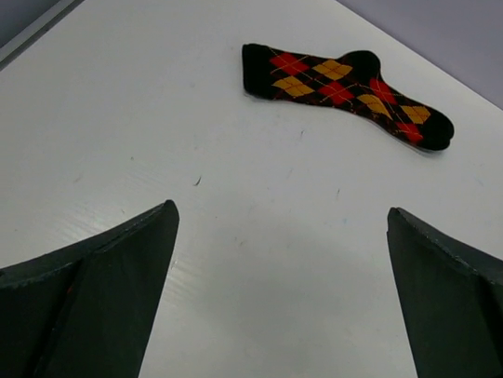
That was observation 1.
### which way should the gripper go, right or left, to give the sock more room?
left

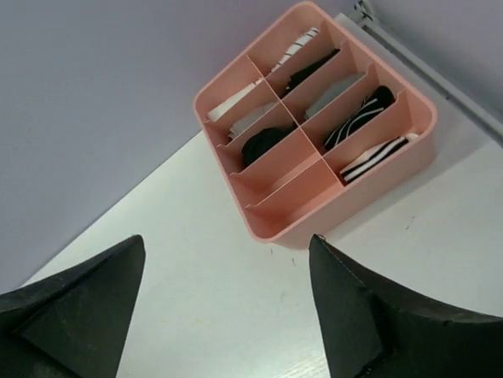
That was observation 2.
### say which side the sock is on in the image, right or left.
right

